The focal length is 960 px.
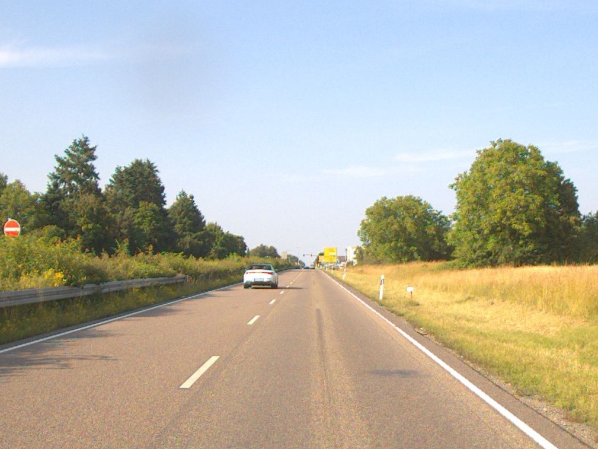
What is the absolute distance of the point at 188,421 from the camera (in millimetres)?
9208

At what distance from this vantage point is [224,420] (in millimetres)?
9275

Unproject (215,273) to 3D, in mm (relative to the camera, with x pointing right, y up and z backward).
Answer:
(-5401, -3062, -62313)

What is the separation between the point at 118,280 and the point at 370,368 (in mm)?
19265

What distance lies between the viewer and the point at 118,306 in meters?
28.6

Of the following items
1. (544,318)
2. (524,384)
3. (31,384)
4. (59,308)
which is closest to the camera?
(31,384)

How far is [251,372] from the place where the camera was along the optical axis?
1338 centimetres

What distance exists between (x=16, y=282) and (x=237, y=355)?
378 inches

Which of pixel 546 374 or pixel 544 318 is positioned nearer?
pixel 546 374

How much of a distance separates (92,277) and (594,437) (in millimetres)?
21321

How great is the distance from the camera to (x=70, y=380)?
12.5 metres

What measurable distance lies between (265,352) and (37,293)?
26.2 ft

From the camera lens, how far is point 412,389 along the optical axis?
11762 millimetres

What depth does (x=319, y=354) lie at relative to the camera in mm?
16165

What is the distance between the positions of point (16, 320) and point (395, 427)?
12.1 m

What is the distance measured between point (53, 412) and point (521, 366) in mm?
7845

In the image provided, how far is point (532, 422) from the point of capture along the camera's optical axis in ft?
31.0

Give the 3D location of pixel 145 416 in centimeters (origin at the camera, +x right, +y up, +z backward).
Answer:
(-153, -183, -957)

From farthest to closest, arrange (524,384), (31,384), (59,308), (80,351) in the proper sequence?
(59,308) > (80,351) > (524,384) > (31,384)

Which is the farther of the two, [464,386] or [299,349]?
[299,349]

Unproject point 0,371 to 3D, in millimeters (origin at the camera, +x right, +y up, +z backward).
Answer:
(-4166, -1955, -13460)

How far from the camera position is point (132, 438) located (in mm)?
8391

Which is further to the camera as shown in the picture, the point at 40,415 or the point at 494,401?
the point at 494,401
